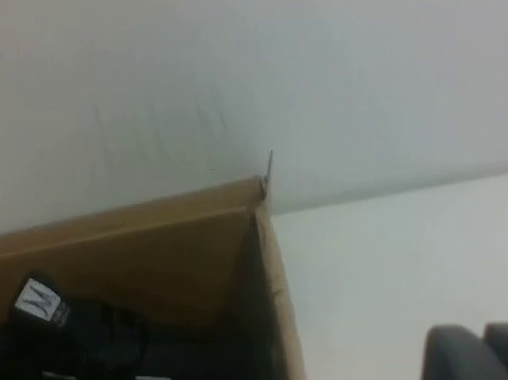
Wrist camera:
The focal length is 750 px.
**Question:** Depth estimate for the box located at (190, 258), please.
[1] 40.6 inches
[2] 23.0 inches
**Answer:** [2]

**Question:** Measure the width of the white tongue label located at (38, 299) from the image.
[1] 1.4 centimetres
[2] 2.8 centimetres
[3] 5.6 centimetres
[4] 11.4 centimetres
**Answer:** [2]

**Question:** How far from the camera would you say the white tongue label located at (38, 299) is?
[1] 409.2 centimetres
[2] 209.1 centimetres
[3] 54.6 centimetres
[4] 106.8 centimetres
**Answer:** [3]

